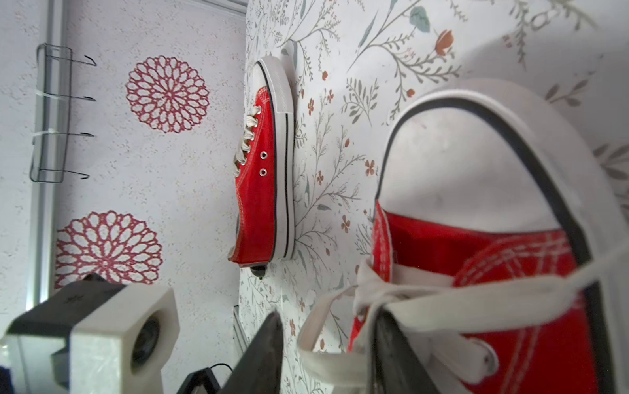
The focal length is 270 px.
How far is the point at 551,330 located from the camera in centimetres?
7.3

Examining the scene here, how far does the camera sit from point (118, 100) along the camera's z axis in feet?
1.965

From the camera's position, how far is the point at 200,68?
2.172 ft

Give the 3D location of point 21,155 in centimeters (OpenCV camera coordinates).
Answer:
(-55.9, -7.5, 53.3)

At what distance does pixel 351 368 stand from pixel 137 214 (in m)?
0.679

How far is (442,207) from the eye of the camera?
91 mm

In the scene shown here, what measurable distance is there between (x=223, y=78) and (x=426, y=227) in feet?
2.331

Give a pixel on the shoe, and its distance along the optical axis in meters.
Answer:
(485,258), 0.082 meters

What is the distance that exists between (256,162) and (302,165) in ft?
0.177

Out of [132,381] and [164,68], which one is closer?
[132,381]

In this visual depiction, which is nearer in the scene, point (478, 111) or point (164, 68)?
point (478, 111)

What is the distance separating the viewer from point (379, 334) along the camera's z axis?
86 millimetres

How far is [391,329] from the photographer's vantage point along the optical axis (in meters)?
0.085

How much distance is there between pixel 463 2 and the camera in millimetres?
124

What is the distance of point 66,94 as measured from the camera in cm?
54.9

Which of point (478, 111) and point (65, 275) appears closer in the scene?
point (478, 111)

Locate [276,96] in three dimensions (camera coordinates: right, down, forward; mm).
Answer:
(-45, -114, 317)

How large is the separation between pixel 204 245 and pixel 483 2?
702 millimetres
